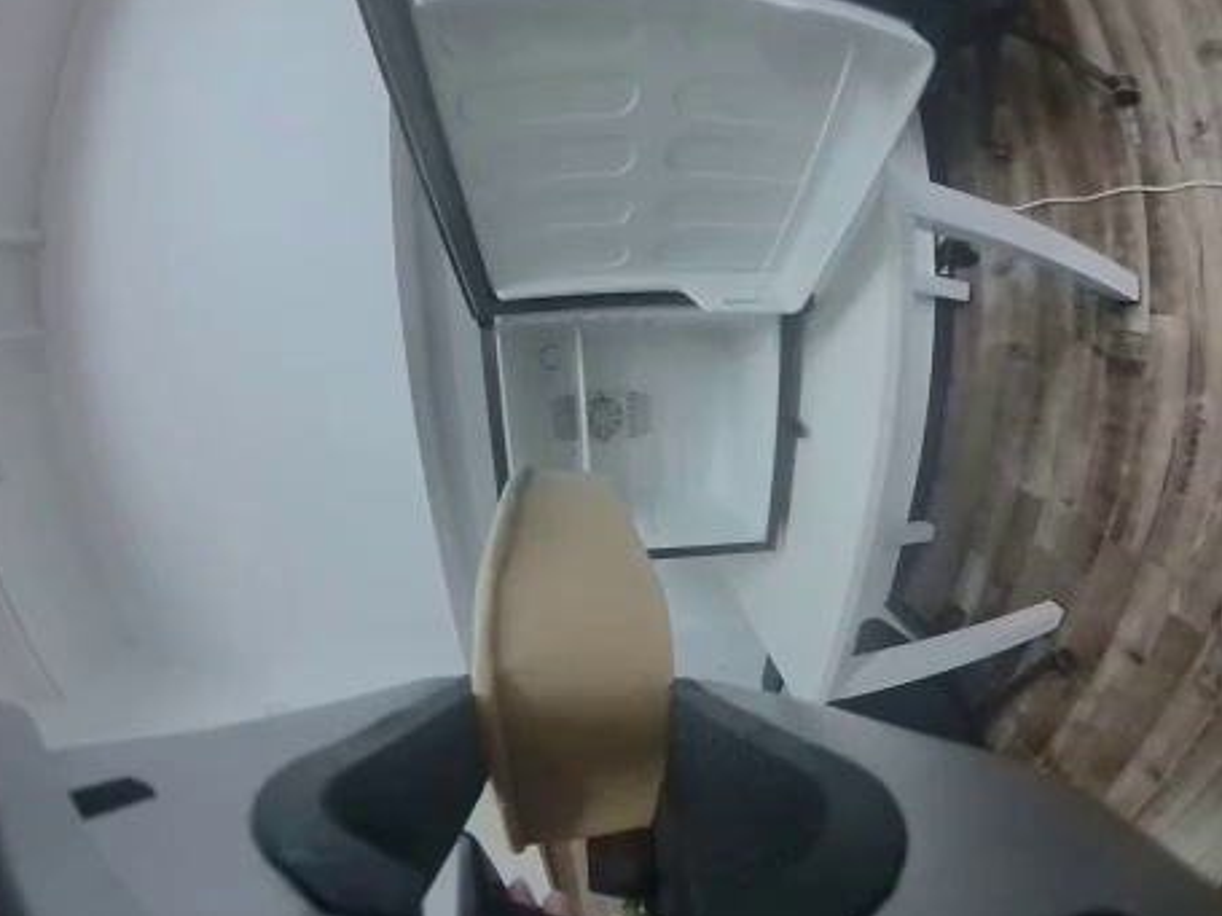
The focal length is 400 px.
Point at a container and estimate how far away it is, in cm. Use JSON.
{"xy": [570, 689], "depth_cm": 8.8}
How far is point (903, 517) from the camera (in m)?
1.090
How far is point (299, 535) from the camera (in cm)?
97.2
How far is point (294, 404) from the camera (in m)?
0.863
